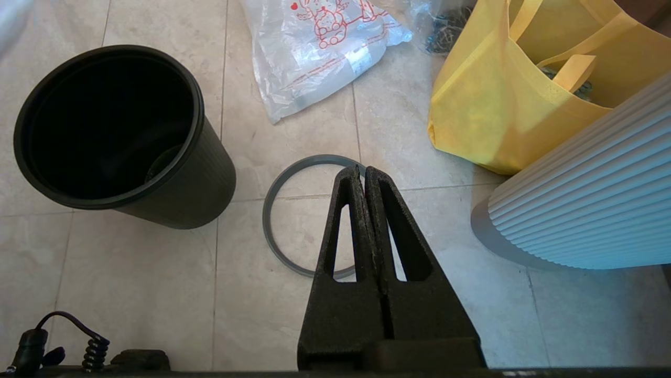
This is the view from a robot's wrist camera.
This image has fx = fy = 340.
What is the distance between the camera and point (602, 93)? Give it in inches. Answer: Around 19.7 in.
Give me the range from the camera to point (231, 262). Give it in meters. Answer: Around 0.654 m.
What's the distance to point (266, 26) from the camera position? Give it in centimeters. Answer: Around 70.1 cm.
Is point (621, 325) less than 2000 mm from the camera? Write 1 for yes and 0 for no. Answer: 1
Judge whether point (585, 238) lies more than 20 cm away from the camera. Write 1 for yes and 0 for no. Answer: 1
